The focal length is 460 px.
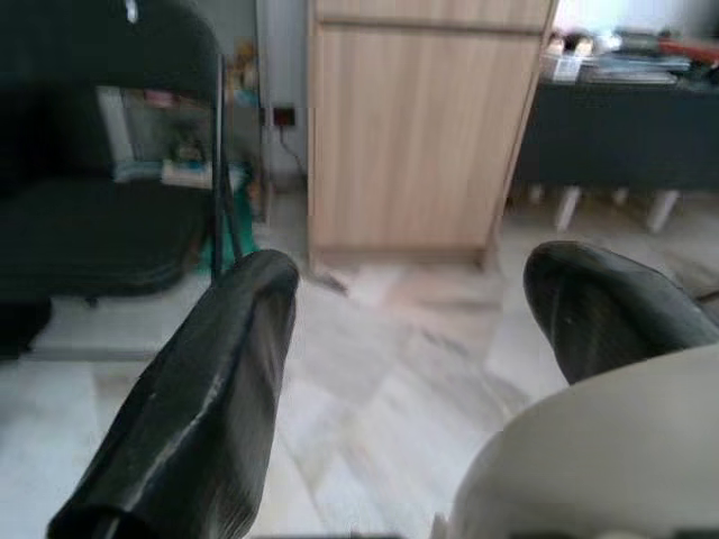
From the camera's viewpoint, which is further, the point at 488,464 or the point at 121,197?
the point at 121,197

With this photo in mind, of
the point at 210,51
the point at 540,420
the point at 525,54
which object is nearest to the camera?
the point at 540,420

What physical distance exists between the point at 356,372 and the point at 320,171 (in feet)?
1.667

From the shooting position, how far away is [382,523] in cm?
75.8

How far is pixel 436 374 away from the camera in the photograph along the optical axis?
1.019m

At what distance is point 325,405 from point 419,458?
21.4 centimetres

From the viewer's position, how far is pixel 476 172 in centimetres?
122.5

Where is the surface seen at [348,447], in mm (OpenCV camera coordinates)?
(-24, 352, 863)

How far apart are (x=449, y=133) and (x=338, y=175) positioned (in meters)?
0.304

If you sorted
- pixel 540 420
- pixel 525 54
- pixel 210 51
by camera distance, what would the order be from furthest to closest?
1. pixel 525 54
2. pixel 210 51
3. pixel 540 420

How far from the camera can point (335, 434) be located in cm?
88.5

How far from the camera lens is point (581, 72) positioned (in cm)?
130.6

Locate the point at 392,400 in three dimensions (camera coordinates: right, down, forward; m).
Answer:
(0.066, 0.289, 0.954)

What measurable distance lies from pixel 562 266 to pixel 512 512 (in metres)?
0.048

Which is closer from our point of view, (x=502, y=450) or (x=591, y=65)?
(x=502, y=450)

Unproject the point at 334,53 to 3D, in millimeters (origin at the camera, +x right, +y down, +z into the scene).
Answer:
(-61, -474, 1026)

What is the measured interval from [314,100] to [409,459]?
0.811 meters

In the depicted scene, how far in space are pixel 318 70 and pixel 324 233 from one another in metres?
0.415

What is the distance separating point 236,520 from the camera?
7.3 cm

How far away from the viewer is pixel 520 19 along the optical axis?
3.433 ft

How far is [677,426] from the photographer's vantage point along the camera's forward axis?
5.1cm

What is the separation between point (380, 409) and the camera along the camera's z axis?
934mm

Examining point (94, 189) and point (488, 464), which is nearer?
point (488, 464)
